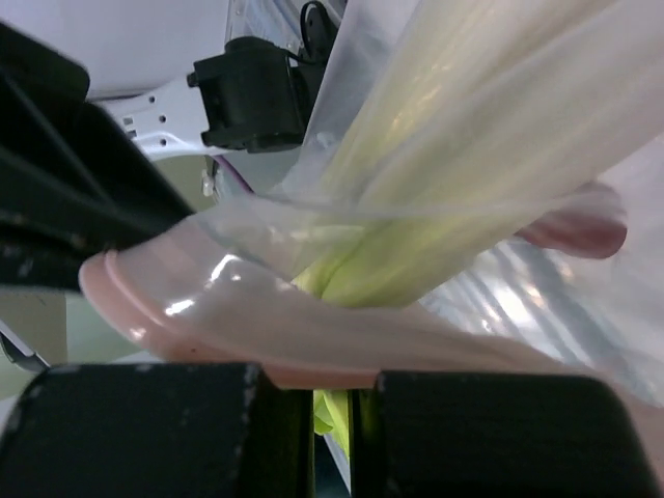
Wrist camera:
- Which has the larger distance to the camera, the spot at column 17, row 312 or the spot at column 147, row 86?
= spot at column 147, row 86
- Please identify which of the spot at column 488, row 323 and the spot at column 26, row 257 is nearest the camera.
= spot at column 26, row 257
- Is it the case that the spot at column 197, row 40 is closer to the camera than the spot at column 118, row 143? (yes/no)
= no
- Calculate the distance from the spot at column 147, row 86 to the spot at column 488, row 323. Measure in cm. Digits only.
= 61.6
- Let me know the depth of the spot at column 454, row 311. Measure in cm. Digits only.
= 37.5
